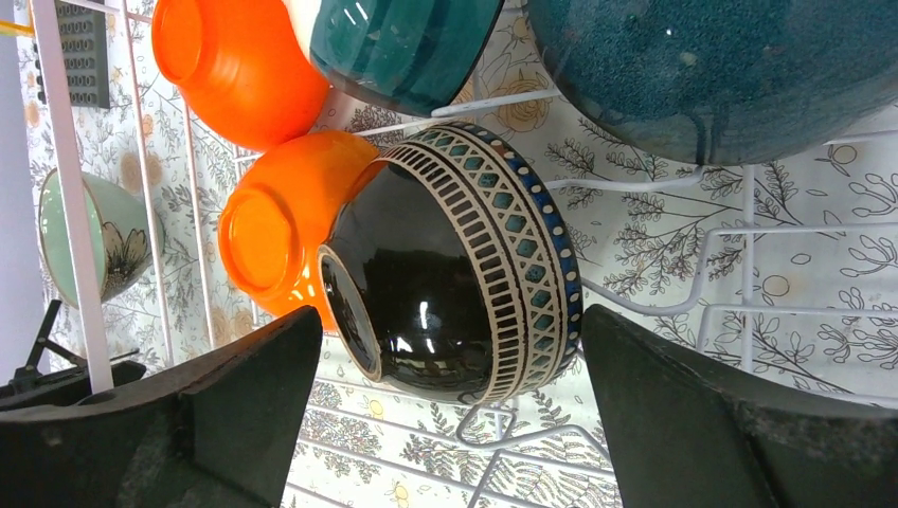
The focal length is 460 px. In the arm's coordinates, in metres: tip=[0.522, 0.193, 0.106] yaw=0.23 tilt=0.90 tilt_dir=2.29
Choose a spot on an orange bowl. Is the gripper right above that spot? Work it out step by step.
Orange bowl: at (307, 177)
Where the gripper would land: (450, 315)
Gap right in the picture ≈ -0.100 m
Gap up in the picture ≈ 0.049 m
Picture right, in the arm's axes = (cos(yaw), sin(yaw)) = (cos(0.23), sin(0.23)) = (0.974, 0.228)
Picture up, in the arm's axes = (-sin(yaw), cos(yaw)) = (-0.228, 0.974)
Move = gap right * picture right + gap up * picture up = -0.100 * (0.974, 0.228) + 0.049 * (-0.228, 0.974) = (-0.109, 0.025) m
Goal = tip + move = (0.522, 0.193) + (-0.109, 0.025) = (0.413, 0.218) m
Length of the move = sqrt((-0.109)^2 + 0.025^2) = 0.112 m
Lined up (within 0.02 m)? 0.112 >= 0.02, so no
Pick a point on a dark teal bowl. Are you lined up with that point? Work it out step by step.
Dark teal bowl: at (728, 84)
Where the gripper would land: (450, 315)
Gap right in the picture ≈ 0.076 m
Gap up in the picture ≈ 0.059 m
Picture right, in the arm's axes = (cos(yaw), sin(yaw)) = (cos(0.23), sin(0.23)) = (0.974, 0.228)
Picture up, in the arm's axes = (-sin(yaw), cos(yaw)) = (-0.228, 0.974)
Move = gap right * picture right + gap up * picture up = 0.076 * (0.974, 0.228) + 0.059 * (-0.228, 0.974) = (0.061, 0.075) m
Goal = tip + move = (0.522, 0.193) + (0.061, 0.075) = (0.583, 0.268) m
Length of the move = sqrt(0.061^2 + 0.075^2) = 0.097 m
Lined up (within 0.02 m)? 0.097 >= 0.02, so no
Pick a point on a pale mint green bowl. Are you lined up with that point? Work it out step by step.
Pale mint green bowl: at (117, 212)
Where the gripper would land: (450, 315)
Gap right in the picture ≈ -0.341 m
Gap up in the picture ≈ 0.032 m
Picture right, in the arm's axes = (cos(yaw), sin(yaw)) = (cos(0.23), sin(0.23)) = (0.974, 0.228)
Picture up, in the arm's axes = (-sin(yaw), cos(yaw)) = (-0.228, 0.974)
Move = gap right * picture right + gap up * picture up = -0.341 * (0.974, 0.228) + 0.032 * (-0.228, 0.974) = (-0.339, -0.047) m
Goal = tip + move = (0.522, 0.193) + (-0.339, -0.047) = (0.183, 0.146) m
Length of the move = sqrt((-0.339)^2 + (-0.047)^2) = 0.342 m
Lined up (within 0.02 m)? 0.342 >= 0.02, so no
